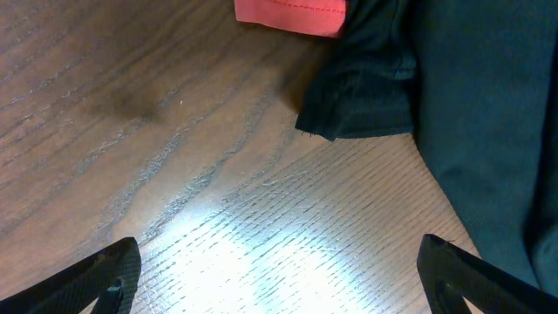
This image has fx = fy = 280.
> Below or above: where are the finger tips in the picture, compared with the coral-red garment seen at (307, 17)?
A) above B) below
B
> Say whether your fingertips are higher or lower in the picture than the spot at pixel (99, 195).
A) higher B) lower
B
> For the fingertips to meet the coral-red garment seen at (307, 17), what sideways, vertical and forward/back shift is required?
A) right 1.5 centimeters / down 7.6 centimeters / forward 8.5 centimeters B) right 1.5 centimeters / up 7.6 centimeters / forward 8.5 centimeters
B
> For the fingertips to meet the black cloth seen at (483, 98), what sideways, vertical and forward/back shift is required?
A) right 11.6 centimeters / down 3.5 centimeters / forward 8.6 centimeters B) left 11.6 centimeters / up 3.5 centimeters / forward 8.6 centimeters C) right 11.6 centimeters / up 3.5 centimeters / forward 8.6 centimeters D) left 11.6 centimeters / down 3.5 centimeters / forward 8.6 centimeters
C
